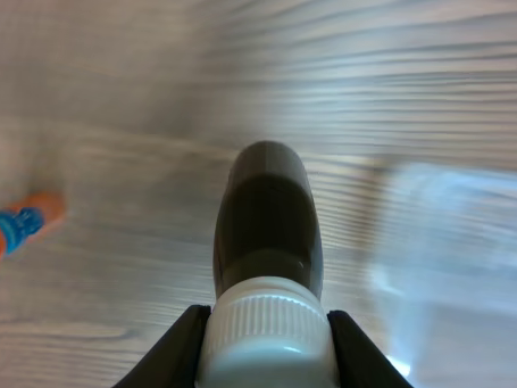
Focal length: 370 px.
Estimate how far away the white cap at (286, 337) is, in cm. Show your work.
Physical span ~ 2.6 cm
Endpoints: (205, 337), (331, 337)
Span in the image = 331 - 205 = 126 px
Depth = focal length * physical span / span in the image = 370 * 2.6 / 126 = 7.6 cm
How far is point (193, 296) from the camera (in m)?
0.292
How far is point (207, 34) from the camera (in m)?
0.242
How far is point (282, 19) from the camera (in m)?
0.241
